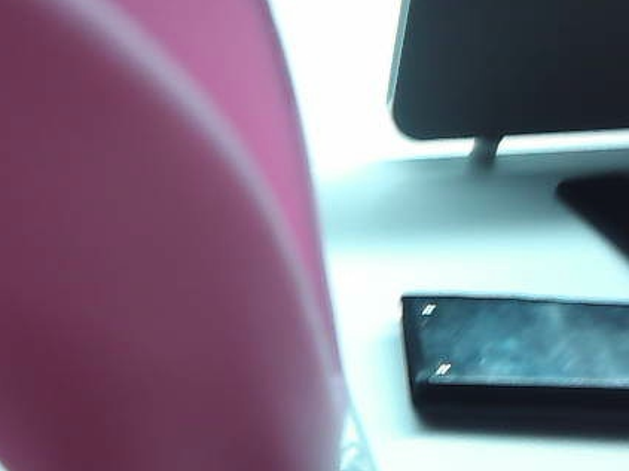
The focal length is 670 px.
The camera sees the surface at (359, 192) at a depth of 58 centimeters.
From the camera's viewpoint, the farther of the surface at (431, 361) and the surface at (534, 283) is the surface at (534, 283).
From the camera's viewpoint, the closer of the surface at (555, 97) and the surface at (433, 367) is the surface at (433, 367).
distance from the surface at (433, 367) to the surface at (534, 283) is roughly 15 centimeters
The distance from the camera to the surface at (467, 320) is 41 centimeters.
